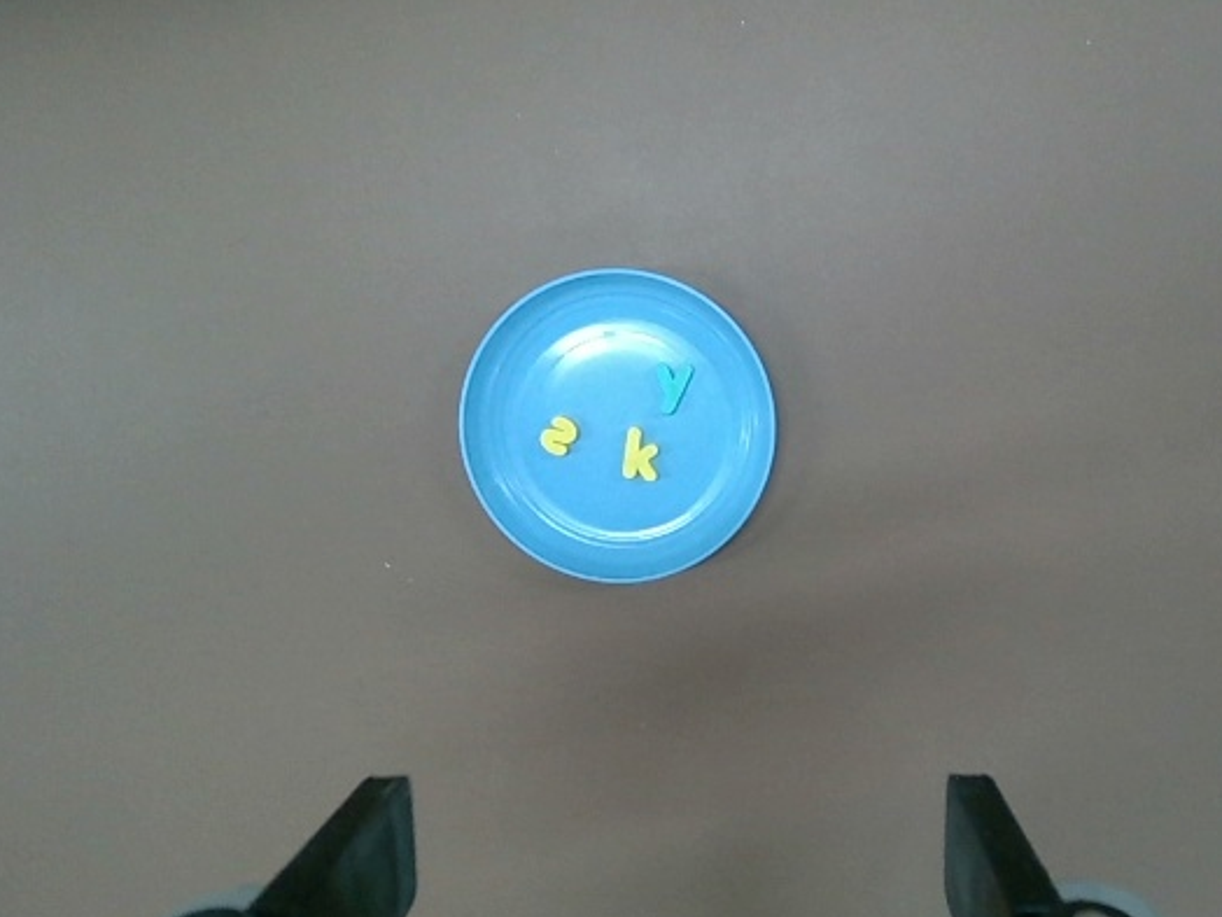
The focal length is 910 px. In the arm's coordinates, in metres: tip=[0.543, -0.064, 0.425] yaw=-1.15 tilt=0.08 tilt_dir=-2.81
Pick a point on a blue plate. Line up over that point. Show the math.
Blue plate: pixel (616, 418)
Where the gripper would land: (728, 438)
Gap right in the picture ≈ -0.071 m
Gap up in the picture ≈ 0.015 m
Picture right, in the arm's axes = (cos(yaw), sin(yaw)) = (cos(-1.15), sin(-1.15)) = (0.408, -0.913)
Picture up, in the arm's axes = (-sin(yaw), cos(yaw)) = (0.913, 0.408)
Move = gap right · picture right + gap up · picture up = -0.071 · (0.408, -0.913) + 0.015 · (0.913, 0.408) = (-0.015, 0.071) m
Target = tip + move = (0.543, -0.064) + (-0.015, 0.071) = (0.528, 0.007) m
Distance to move = √((-0.015)² + 0.071²) = 0.073 m
Lined up to begin with (within 0.02 m)? 0.073 ≥ 0.02, so no
